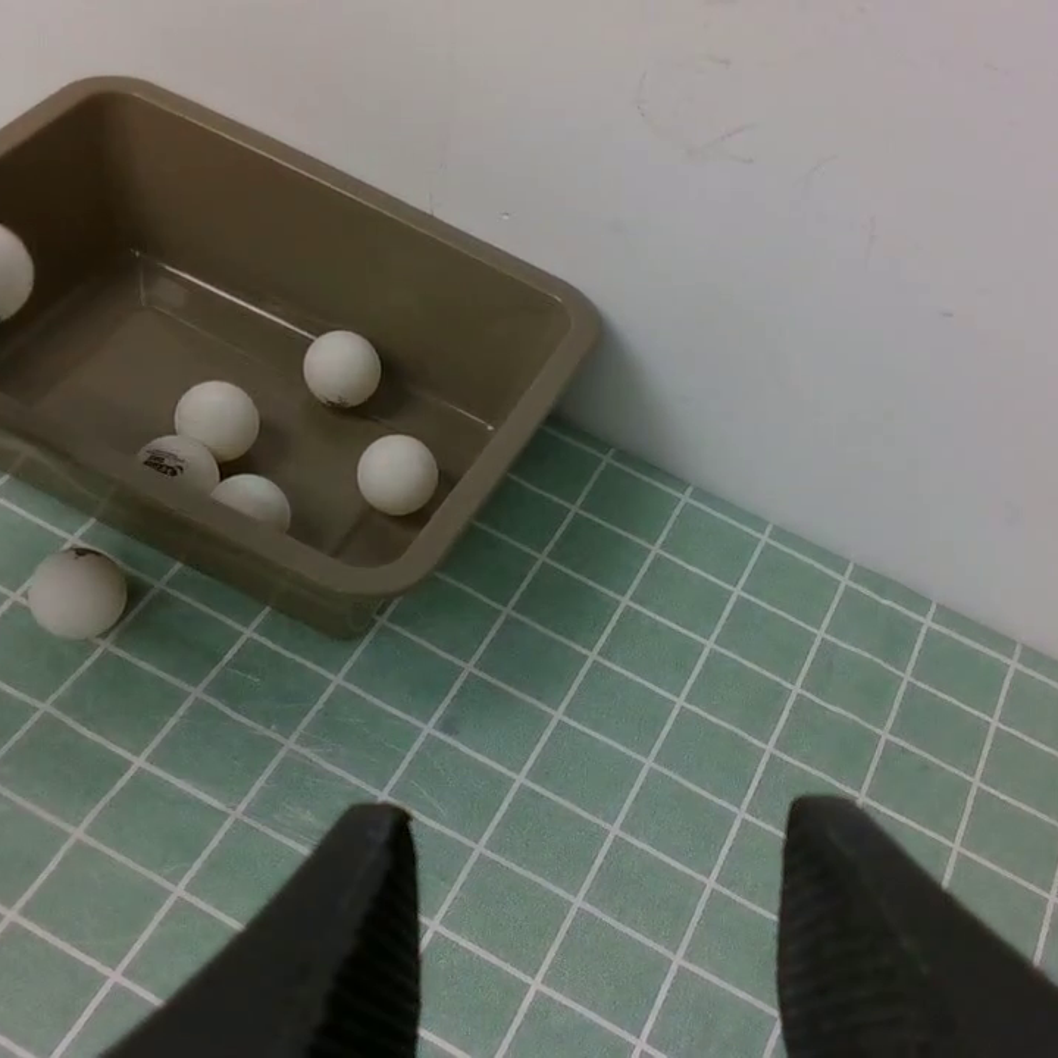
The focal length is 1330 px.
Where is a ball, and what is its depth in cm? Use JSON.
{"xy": [396, 472], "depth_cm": 63.6}
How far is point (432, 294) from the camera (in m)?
0.685
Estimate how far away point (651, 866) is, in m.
0.586
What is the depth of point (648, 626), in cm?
66.6
